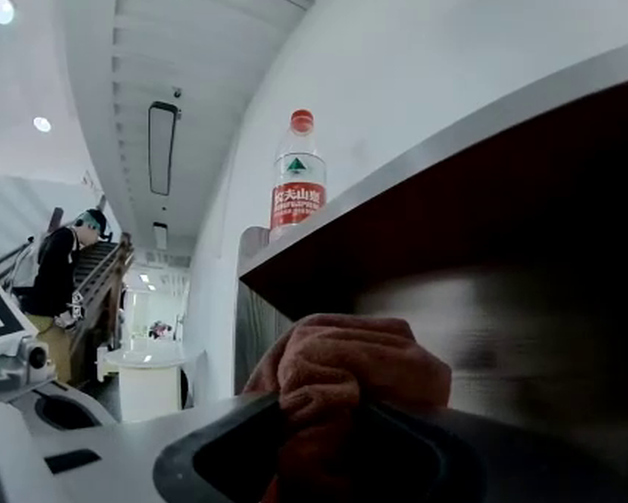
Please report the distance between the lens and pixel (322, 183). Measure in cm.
Roughly 25.1 cm.
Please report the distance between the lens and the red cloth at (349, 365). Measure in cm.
Roughly 8.7 cm.
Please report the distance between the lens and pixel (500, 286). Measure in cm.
Roughly 13.4 cm.
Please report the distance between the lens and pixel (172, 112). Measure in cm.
Roughly 138.0 cm.
